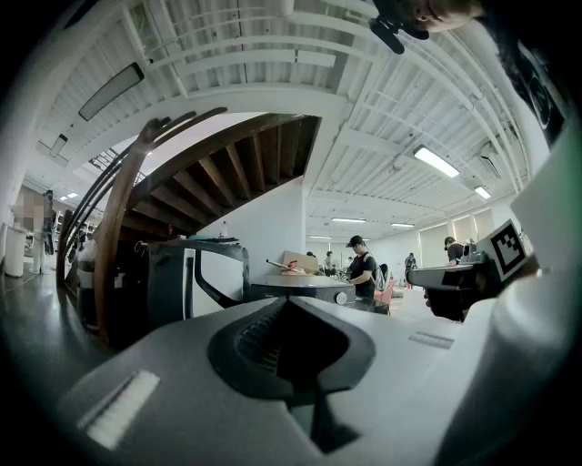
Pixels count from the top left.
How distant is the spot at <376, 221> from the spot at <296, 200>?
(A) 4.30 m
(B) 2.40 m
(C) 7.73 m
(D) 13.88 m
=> A
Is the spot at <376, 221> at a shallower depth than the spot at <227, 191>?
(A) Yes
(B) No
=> B
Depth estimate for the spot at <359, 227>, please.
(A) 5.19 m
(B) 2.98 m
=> A
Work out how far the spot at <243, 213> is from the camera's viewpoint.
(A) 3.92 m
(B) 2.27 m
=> B
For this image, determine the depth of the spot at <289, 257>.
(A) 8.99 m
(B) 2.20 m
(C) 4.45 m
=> B
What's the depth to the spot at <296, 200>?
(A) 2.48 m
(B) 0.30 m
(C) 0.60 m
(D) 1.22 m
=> A
